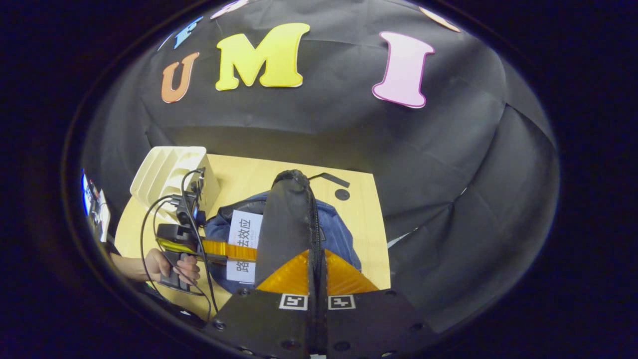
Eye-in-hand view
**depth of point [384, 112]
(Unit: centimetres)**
Approx. 42.1 centimetres

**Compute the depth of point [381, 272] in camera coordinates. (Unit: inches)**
Approx. 15.0 inches

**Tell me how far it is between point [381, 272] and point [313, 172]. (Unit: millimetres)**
Approx. 489 millimetres

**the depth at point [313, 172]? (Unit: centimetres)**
Approx. 66.7 centimetres

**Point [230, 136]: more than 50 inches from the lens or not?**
No

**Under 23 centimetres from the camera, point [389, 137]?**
No

